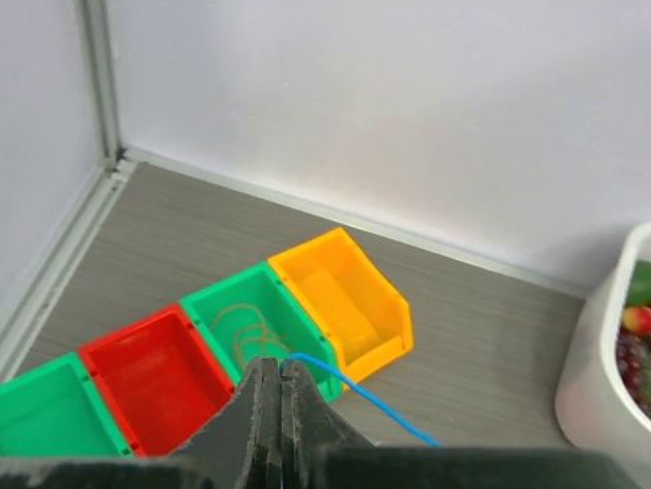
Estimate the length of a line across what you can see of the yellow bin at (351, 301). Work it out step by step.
Actual span ≈ 18.1 cm
Opposite edges: (310, 241), (390, 360)
Apparent span = √((390 − 310)² + (360 − 241)²) = 143 px
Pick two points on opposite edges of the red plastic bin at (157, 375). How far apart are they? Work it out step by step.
Actual span ≈ 11.9 cm
Opposite edges: (108, 409), (209, 350)
Apparent span = √((209 − 108)² + (409 − 350)²) = 117 px
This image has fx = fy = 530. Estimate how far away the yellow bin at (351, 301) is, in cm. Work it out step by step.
Distance from the camera = focal length × actual span ÷ apparent span = 530 × 18.1 ÷ 143 = 67.1 cm
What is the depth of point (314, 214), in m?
0.815
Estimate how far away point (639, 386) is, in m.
0.645
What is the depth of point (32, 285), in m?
0.689
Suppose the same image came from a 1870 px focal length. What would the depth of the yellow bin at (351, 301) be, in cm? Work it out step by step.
Distance from the camera = focal length × actual span ÷ apparent span = 1870 × 18.1 ÷ 143 = 236.7 cm
